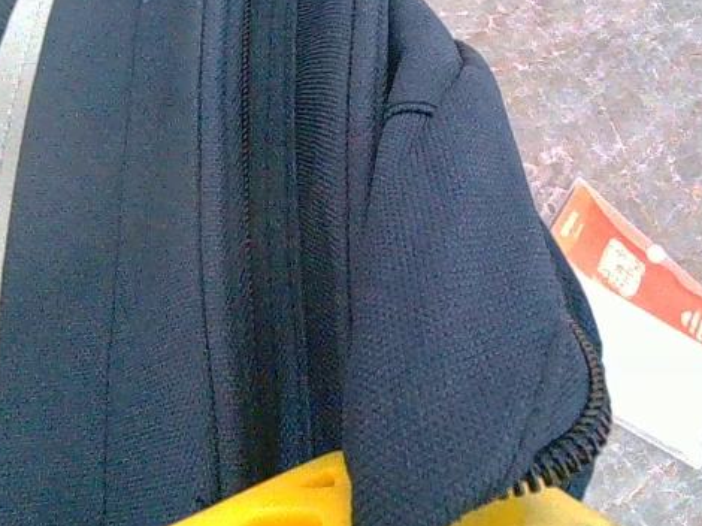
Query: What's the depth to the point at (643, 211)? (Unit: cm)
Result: Approx. 47.3cm.
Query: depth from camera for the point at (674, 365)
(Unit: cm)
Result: Approx. 42.8cm.
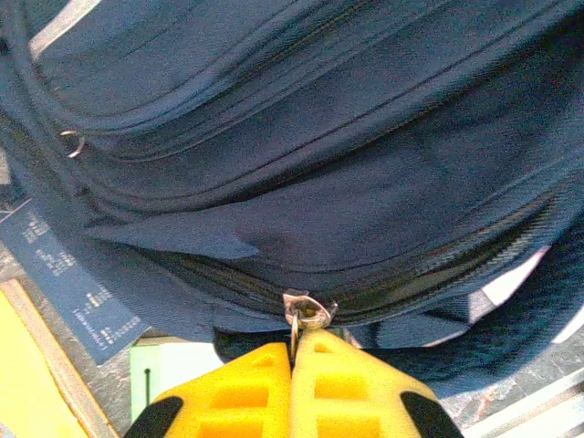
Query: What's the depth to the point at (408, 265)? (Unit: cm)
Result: Approx. 10.2cm.
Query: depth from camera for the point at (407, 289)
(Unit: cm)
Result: Approx. 10.0cm.
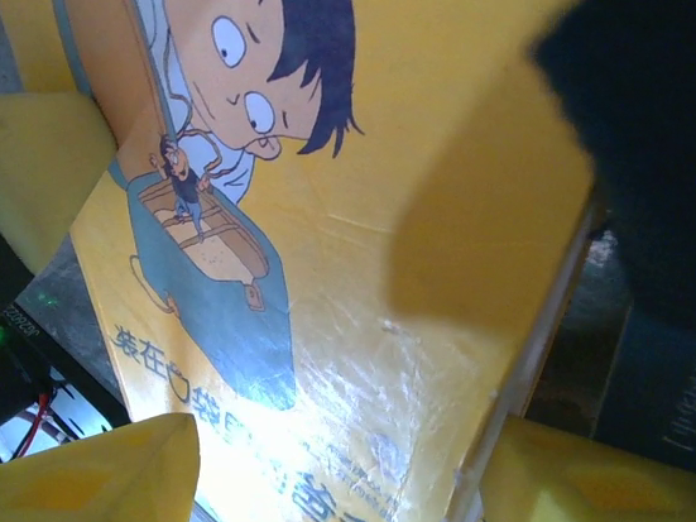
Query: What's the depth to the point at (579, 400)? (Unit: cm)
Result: Approx. 8.9cm.
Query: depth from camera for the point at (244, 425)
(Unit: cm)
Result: Approx. 13.4cm.
